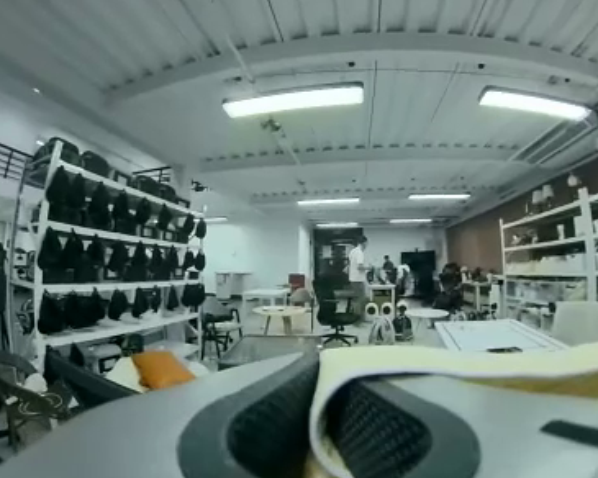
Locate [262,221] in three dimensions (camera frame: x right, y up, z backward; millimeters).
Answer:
(-739, 350, -5022)

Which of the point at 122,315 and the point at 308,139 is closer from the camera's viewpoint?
the point at 122,315

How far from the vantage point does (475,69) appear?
5.319 ft

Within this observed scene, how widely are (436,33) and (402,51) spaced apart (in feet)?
1.173

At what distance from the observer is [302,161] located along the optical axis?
360.9 centimetres

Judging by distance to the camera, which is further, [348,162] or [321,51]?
[348,162]

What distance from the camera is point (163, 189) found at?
8.647ft

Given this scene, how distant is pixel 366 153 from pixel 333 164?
59.5 cm

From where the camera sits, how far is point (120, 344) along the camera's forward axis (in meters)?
2.156

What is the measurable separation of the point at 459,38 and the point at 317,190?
365.0 cm

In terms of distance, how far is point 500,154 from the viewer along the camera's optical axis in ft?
9.616

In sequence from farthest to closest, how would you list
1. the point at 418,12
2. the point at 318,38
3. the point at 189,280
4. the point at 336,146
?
the point at 336,146 > the point at 189,280 > the point at 318,38 > the point at 418,12

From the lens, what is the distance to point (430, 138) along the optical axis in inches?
116.92

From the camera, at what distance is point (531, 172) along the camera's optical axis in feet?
11.000

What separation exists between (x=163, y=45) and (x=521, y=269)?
5.490 m

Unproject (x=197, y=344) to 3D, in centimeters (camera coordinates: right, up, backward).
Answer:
(-145.2, -150.3, -327.0)

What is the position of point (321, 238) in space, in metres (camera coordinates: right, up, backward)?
(0.496, 0.015, -5.319)

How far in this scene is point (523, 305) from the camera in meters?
3.069

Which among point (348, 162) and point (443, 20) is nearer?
point (443, 20)

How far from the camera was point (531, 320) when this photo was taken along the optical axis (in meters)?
2.814

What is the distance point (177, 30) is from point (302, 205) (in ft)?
11.939

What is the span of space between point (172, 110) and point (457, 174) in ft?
15.465

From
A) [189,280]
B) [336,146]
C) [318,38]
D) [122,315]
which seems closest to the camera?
[318,38]
